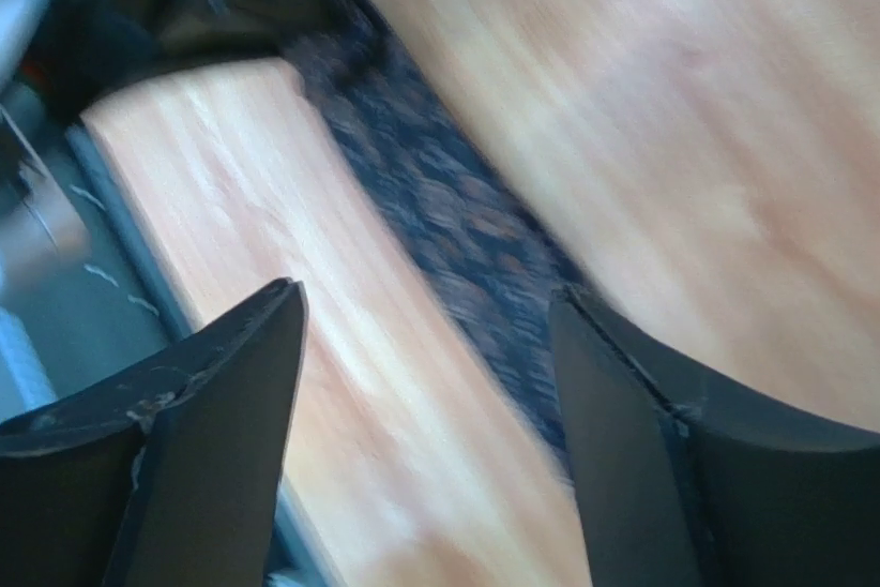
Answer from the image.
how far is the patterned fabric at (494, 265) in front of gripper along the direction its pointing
I'd say 6.7cm.
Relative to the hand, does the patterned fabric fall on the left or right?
Should be right.
